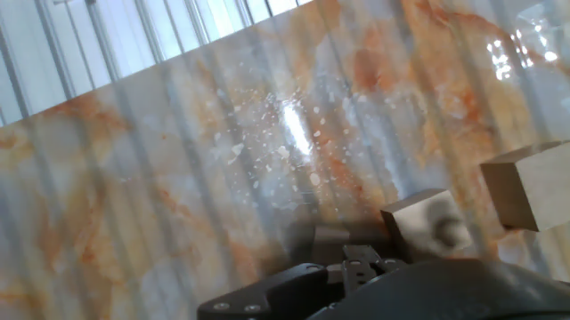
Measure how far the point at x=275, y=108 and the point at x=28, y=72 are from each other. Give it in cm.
The distance is about 23.5 cm.

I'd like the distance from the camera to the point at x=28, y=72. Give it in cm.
Close to 38.0 cm.

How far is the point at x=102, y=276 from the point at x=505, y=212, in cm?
Just about 36.9 cm.

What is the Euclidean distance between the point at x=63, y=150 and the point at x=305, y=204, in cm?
Close to 23.1 cm.

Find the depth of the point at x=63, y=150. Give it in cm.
The point at x=63, y=150 sits about 37.7 cm away.

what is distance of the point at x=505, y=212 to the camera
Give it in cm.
It's roughly 36.0 cm from the lens.

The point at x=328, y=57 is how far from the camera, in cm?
Roughly 38.0 cm from the viewpoint.

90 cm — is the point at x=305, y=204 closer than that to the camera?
yes

